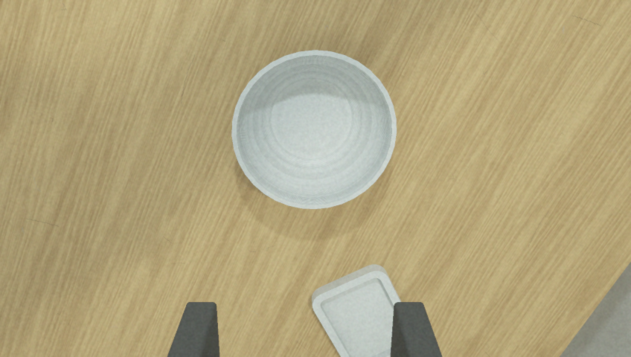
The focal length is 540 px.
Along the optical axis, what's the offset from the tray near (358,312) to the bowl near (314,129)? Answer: -0.063 m
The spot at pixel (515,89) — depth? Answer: 0.393 m
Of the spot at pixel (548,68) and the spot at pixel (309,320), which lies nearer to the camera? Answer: the spot at pixel (548,68)
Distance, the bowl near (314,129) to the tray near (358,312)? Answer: 0.165 m
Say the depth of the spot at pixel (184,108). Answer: 0.382 m
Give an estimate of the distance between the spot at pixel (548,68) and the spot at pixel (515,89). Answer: 0.027 m
